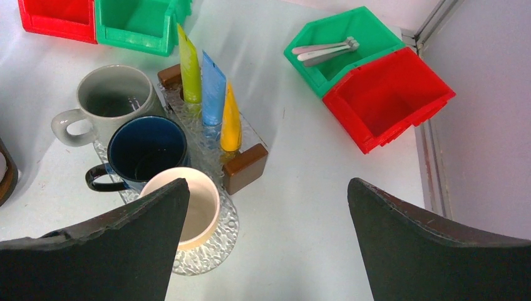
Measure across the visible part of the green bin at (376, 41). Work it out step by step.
Real size ≈ 18.4 cm
Edges: (297, 71), (380, 20)
Size in the image = √((380 − 297)² + (71 − 20)²) = 97 px
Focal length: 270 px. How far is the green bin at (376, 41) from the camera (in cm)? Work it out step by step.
Depth = focal length × real size / size in the image = 270 × 18.4 / 97 = 51.2 cm
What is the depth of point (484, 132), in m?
0.438
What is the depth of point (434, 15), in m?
0.613
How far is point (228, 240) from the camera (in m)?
0.357
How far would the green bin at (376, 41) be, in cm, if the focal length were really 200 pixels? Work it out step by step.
Depth = focal length × real size / size in the image = 200 × 18.4 / 97 = 37.9 cm
